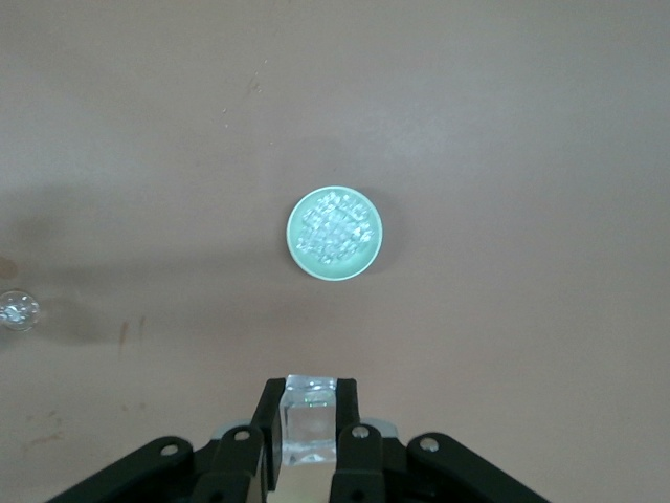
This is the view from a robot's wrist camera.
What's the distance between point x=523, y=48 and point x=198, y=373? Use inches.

about 27.8 inches

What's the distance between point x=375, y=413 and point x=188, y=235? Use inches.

about 16.5 inches

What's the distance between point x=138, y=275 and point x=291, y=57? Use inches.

about 16.2 inches

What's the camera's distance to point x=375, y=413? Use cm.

about 67.4 centimetres

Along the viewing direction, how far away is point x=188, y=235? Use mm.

about 632 millimetres

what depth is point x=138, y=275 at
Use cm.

about 64.5 centimetres

